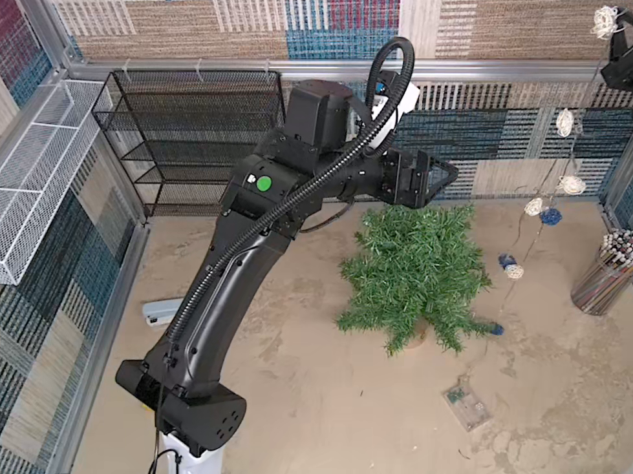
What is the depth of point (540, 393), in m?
0.921
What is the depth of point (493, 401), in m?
0.909
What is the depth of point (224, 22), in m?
0.908
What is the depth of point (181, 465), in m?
0.557
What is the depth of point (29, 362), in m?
0.847
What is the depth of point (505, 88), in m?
1.036
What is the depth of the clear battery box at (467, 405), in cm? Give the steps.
Real size ≈ 8.5 cm
Edges: (454, 384), (480, 426)
Size in pixels = sqrt((480 - 454)^2 + (426 - 384)^2) = 49 px
Focal length ≈ 490 px
Depth = focal length * real size / size in pixels = 490 * 8.5 / 49 = 85.0 cm
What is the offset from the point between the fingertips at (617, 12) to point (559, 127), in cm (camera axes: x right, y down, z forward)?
-5.3, 13.5, 5.1
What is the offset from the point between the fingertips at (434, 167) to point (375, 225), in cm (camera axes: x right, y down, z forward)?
-7.4, 7.0, 12.5
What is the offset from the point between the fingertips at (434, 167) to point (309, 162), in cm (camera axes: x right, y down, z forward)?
-15.1, 2.1, -15.1
